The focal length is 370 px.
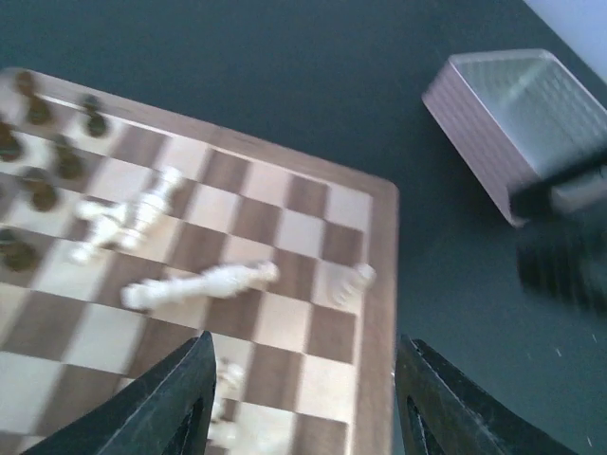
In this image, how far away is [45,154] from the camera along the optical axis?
22.4cm

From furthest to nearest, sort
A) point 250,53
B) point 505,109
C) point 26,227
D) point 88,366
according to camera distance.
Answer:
point 505,109, point 250,53, point 26,227, point 88,366

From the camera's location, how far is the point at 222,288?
7.86 inches

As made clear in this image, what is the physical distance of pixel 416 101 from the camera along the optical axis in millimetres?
396

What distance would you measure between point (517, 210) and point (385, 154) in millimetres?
198

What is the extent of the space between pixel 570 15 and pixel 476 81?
362 millimetres

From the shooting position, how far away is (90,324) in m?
0.186

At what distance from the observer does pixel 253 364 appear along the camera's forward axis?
0.654 feet

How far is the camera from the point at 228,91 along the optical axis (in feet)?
1.069

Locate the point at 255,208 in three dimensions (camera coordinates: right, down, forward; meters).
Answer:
(-0.032, -0.015, 0.246)

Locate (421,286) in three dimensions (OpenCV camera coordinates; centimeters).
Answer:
(8.9, 4.3, 28.2)

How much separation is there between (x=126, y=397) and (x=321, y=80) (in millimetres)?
358

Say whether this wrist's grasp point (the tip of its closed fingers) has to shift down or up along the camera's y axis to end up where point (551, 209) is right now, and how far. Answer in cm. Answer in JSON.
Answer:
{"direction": "up", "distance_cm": 4.1}

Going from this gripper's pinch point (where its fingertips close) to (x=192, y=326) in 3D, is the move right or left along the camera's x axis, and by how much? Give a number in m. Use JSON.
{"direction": "left", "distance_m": 0.061}

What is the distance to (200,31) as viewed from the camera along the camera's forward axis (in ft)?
1.166

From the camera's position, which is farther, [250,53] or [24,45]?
[250,53]

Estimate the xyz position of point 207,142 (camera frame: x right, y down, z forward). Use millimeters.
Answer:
(-69, -62, 261)

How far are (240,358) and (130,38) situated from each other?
0.296 m

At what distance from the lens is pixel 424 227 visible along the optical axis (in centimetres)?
31.2

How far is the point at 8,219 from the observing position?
0.200m

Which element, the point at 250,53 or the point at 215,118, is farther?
the point at 250,53

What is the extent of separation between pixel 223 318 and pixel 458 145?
0.958 feet

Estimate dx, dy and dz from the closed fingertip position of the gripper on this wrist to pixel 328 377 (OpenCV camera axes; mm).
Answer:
(13, 49, 111)

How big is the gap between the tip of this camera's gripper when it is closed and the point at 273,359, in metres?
0.116

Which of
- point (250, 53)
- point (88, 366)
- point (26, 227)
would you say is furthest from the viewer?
point (250, 53)

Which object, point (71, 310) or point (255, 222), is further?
point (255, 222)

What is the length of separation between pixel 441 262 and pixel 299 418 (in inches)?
6.74
